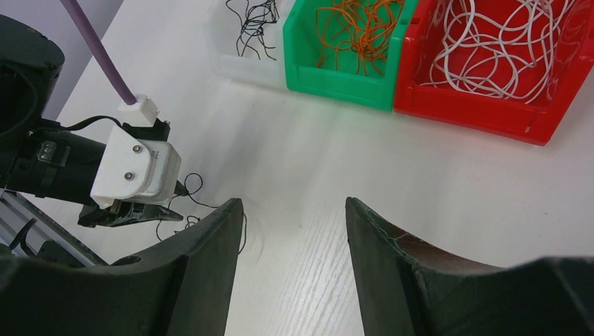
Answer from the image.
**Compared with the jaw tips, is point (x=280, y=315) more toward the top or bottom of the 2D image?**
Point (x=280, y=315) is closer to the bottom edge than the jaw tips.

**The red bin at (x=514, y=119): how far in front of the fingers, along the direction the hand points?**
93 millimetres more.

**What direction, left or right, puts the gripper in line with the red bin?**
I'm going with right.

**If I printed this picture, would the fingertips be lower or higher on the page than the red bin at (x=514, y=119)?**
The fingertips are lower in the picture.

